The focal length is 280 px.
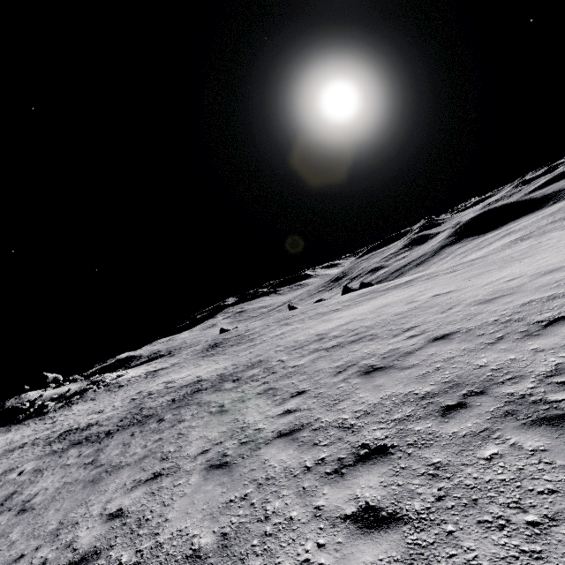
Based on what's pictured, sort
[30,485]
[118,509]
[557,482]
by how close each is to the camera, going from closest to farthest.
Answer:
[557,482], [118,509], [30,485]

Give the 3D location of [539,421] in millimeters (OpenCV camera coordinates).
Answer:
(2852, 1541, 3131)

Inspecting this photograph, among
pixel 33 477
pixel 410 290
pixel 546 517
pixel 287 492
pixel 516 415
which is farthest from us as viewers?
pixel 410 290

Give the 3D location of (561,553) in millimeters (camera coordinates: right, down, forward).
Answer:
(1935, 1880, 1956)

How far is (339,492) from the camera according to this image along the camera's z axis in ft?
11.7

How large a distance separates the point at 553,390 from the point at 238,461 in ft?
17.3

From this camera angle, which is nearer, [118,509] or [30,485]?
[118,509]

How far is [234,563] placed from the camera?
327 centimetres

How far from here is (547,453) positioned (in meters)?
2.73

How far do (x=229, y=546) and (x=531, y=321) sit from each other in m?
6.33

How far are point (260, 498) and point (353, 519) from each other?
5.53 ft

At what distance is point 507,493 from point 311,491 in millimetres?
2279

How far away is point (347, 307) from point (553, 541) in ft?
68.6

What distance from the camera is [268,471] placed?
4.79m

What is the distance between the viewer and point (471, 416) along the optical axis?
3.76 meters

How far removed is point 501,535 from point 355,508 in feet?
4.73

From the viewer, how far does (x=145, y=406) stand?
1820 cm

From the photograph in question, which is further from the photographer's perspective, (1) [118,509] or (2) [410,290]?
(2) [410,290]

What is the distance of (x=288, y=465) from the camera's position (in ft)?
15.4

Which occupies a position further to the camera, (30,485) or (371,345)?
(30,485)

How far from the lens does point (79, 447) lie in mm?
14523

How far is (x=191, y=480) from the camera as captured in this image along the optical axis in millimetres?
5844

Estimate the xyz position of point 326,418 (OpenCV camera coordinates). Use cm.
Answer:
(88, 274, 568)
